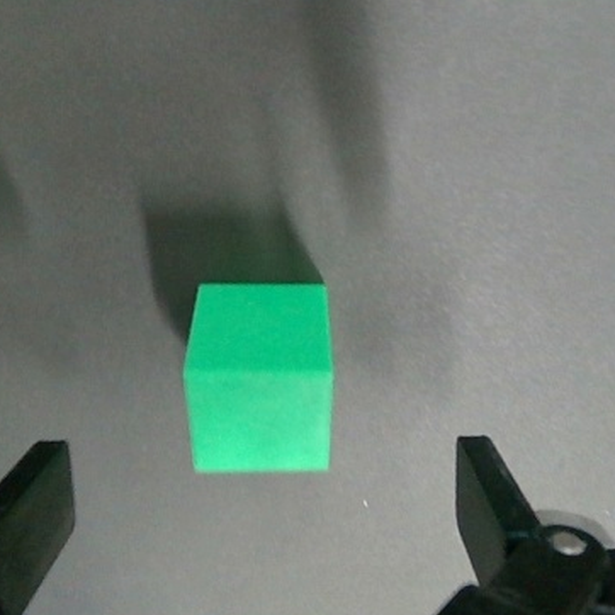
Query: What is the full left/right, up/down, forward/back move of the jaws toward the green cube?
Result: Left by 0.1 centimetres, up by 3.3 centimetres and back by 0.3 centimetres.
